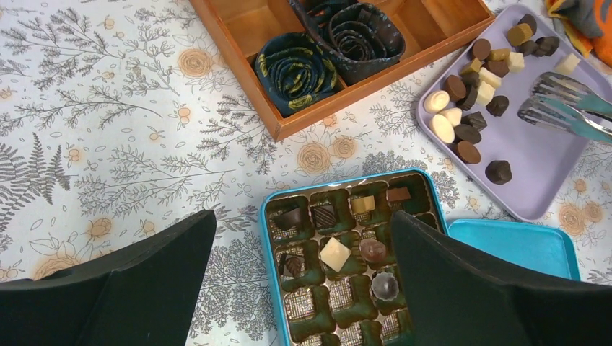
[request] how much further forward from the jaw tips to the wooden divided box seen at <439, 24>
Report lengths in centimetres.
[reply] That'd be 32.2 cm.
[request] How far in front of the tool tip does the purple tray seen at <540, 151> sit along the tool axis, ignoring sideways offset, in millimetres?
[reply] About 225 mm along the axis.
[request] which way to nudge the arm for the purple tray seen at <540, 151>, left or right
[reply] Right, I think.
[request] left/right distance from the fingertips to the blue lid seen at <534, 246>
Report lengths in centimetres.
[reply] From here, 29.2 cm right.
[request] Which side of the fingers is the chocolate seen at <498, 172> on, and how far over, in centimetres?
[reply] About 24.6 cm right, I think.
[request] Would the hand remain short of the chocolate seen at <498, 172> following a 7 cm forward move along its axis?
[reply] Yes
